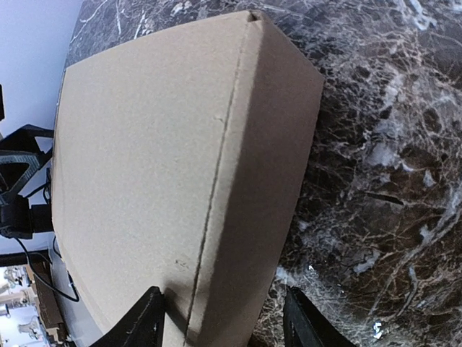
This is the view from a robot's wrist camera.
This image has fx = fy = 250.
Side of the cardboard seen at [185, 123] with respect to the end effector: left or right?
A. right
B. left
B. left
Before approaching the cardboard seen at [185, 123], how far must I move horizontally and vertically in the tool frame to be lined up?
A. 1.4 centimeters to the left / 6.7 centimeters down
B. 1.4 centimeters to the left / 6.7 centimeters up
B. 1.4 centimeters to the left / 6.7 centimeters up
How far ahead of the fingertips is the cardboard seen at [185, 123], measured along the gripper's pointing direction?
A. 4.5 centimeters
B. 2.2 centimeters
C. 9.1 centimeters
B. 2.2 centimeters
